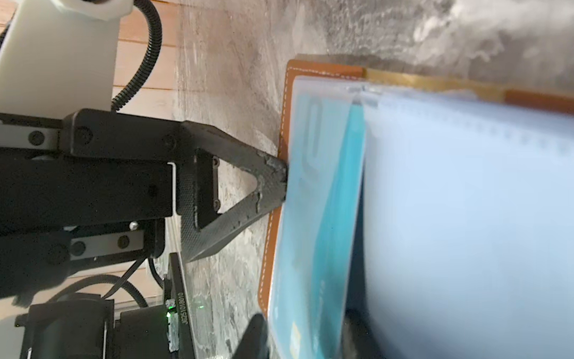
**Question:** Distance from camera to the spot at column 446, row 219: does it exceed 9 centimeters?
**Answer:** No

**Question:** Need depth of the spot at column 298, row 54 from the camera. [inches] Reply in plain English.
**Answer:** The distance between the lens and the spot at column 298, row 54 is 5.6 inches.

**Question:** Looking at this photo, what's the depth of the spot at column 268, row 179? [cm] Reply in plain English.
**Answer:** The camera sees the spot at column 268, row 179 at a depth of 14.4 centimeters.

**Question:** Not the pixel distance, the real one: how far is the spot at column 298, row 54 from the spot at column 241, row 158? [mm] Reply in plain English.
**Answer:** The 3D distance between the spot at column 298, row 54 and the spot at column 241, row 158 comes to 48 millimeters.

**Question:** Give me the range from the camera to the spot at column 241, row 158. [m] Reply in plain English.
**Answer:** Measured from the camera, the spot at column 241, row 158 is 0.155 meters away.

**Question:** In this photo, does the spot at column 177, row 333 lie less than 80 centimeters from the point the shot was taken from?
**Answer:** Yes

